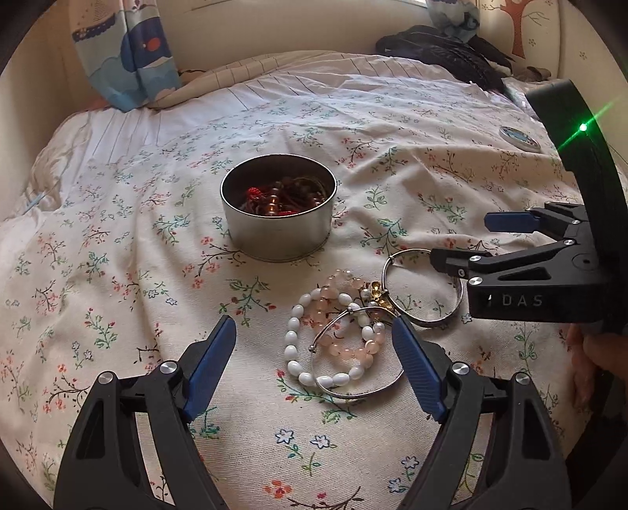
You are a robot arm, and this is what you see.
viewer distance to the round metal tin at (x=279, y=208)	21.7 cm
viewer distance to the striped pillow at (x=275, y=67)	65.6 cm
viewer distance to the spot at pixel (x=268, y=272)	19.0 cm
viewer distance to the spot at pixel (x=168, y=265)	19.2 cm
viewer distance to the spot at pixel (x=151, y=120)	53.6 cm
viewer distance to the spot at pixel (x=412, y=279)	17.0 cm
point-to-point distance the round metal tin at (x=279, y=208)–the striped pillow at (x=275, y=67)	76.7 cm
